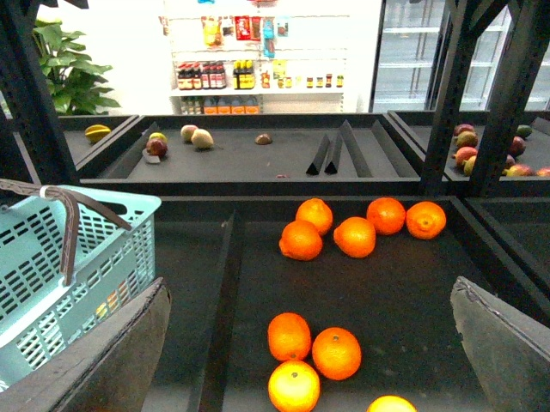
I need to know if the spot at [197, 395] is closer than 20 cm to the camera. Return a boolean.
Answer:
False
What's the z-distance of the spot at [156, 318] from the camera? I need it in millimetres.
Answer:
Roughly 90 mm.
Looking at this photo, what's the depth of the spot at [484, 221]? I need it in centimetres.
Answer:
Roughly 80.1 cm.
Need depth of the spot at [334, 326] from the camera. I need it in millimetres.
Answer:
Roughly 633 mm.
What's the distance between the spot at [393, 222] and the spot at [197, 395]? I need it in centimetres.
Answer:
Roughly 58.5 cm.
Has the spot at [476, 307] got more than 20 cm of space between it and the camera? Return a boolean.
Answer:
False
